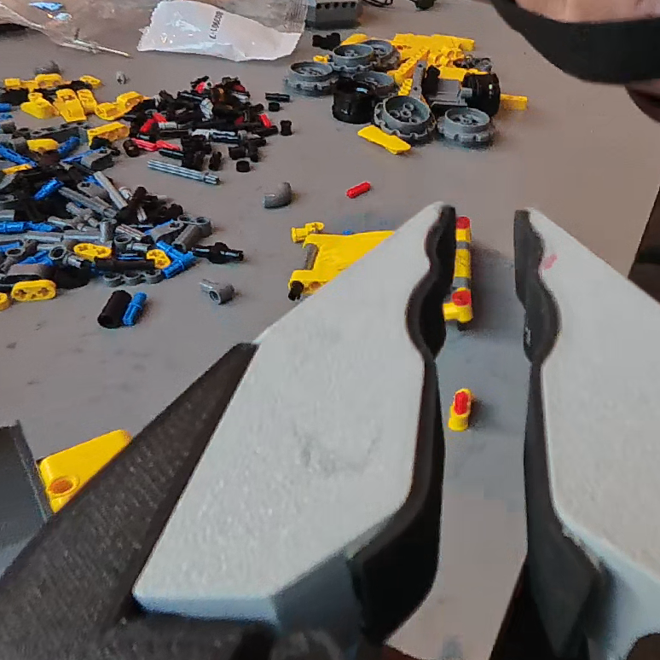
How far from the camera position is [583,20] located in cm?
17.1

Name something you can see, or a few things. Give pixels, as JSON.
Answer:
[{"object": "grey table", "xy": [202, 341]}]

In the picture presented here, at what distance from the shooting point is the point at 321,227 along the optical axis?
352 mm

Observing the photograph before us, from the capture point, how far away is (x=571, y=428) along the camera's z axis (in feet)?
0.256

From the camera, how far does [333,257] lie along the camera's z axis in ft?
1.035

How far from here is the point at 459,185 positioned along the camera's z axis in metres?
0.398

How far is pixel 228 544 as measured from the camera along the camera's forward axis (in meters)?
0.075

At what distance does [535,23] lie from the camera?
7.36 inches
